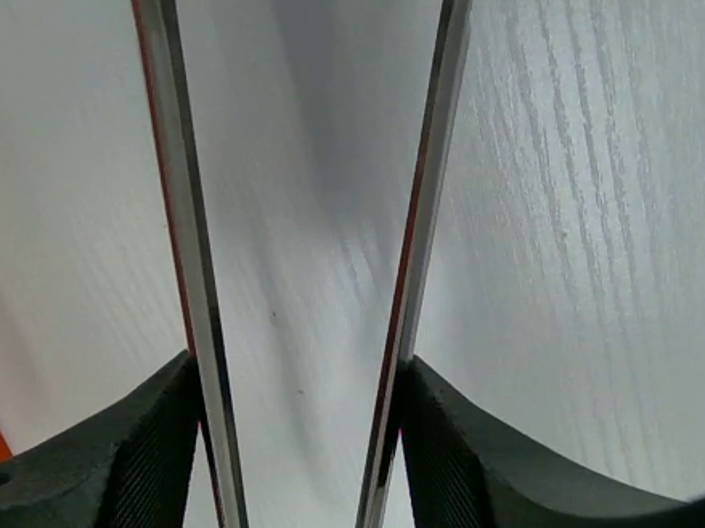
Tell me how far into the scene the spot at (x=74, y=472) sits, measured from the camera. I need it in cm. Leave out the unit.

7.6

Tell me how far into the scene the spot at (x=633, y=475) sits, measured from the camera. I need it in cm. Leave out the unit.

21.0

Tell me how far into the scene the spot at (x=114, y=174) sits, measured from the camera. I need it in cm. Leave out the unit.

17.3

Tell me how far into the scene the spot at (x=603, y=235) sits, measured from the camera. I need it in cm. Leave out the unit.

17.4

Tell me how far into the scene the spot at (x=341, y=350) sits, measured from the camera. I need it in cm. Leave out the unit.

19.5

